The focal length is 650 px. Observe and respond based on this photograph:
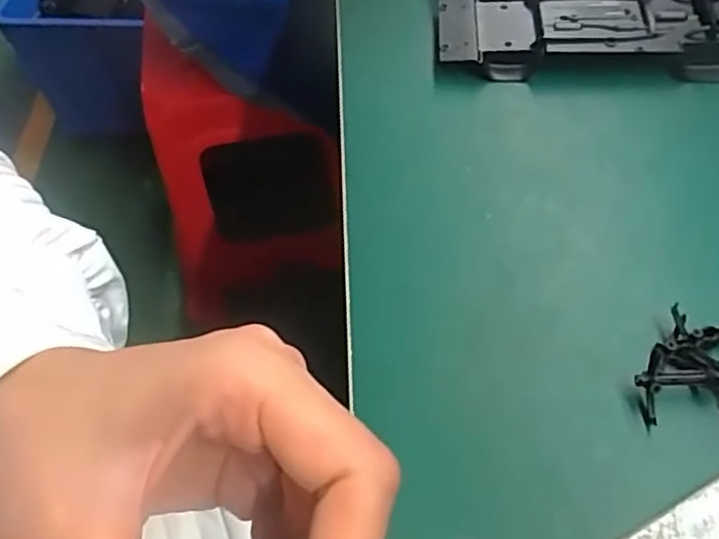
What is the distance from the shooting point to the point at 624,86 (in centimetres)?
40.9

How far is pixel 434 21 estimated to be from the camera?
45.2 cm

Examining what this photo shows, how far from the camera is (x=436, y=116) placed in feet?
1.358

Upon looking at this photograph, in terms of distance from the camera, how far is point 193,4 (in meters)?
0.691

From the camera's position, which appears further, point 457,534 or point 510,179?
point 510,179

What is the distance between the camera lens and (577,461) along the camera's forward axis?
287 millimetres

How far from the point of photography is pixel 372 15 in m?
0.460

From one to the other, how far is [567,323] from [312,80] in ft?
1.657

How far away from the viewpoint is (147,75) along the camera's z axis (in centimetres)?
86.4

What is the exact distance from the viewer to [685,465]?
0.280 metres

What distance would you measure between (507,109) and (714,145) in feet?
0.424

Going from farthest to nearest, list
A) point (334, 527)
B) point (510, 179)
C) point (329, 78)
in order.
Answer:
point (329, 78), point (510, 179), point (334, 527)

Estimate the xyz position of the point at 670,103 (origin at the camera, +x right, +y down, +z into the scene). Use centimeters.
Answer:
(19.9, -10.6, 40.8)

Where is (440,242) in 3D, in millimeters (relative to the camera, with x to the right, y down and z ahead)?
(45, -15, 355)

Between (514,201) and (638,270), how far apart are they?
0.077 metres

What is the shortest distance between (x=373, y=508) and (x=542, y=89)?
1.100ft

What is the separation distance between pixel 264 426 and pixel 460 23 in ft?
1.180

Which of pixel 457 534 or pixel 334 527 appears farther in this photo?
pixel 457 534

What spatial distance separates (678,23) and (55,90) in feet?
3.956

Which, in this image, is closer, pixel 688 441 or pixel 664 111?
pixel 688 441

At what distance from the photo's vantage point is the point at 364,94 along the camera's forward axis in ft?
1.387

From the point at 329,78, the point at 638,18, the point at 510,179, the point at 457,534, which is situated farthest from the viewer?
the point at 329,78

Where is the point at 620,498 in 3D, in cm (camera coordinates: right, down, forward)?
(11.0, 9.6, 27.4)
